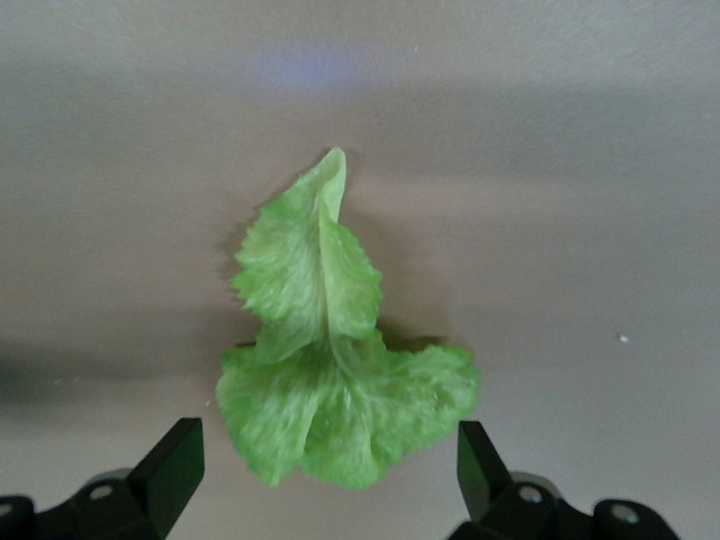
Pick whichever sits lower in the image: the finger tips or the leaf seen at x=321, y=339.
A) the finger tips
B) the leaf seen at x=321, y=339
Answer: A) the finger tips
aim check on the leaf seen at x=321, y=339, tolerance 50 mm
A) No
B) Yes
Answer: B) Yes
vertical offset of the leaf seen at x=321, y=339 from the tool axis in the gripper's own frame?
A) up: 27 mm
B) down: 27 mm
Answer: A) up: 27 mm
